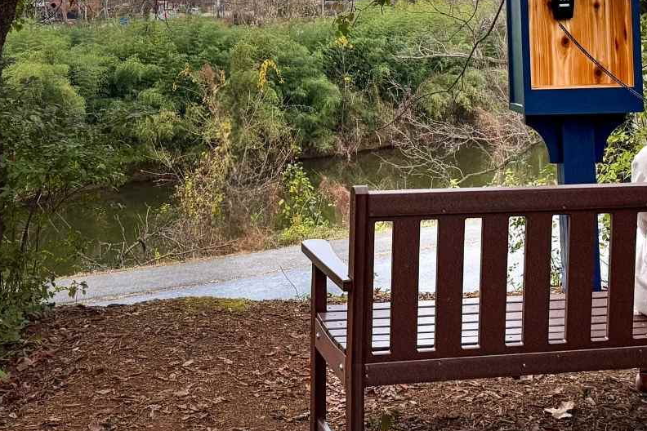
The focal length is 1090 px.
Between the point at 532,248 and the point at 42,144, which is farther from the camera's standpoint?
the point at 42,144

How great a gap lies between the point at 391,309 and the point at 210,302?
313cm

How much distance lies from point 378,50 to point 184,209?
1206cm

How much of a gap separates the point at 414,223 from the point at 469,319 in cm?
166

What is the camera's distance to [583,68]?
438 cm

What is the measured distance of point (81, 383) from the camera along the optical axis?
447 centimetres

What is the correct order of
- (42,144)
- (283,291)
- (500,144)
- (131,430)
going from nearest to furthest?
(131,430)
(42,144)
(283,291)
(500,144)

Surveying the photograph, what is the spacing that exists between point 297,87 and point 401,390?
74.0 feet

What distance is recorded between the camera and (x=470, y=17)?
9705 millimetres

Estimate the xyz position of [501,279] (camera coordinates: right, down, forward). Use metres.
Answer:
(0.46, 0.17, 2.83)

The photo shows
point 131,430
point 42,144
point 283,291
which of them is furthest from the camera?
point 283,291

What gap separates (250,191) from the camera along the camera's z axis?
16.8 m

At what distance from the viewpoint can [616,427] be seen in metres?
3.43

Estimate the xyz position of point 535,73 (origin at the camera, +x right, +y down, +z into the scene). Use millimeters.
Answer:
(858, -577, 4348)

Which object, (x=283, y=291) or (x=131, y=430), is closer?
(x=131, y=430)

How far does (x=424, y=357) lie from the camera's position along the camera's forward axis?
2.84m

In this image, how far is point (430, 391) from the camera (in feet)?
13.0

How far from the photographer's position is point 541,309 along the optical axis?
113 inches

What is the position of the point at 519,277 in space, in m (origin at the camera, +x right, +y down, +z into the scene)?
(1.69, 0.53, 9.40)

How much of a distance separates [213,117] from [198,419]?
1526 centimetres

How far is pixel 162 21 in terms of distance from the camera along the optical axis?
2705cm

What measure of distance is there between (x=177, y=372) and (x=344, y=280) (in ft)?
6.48
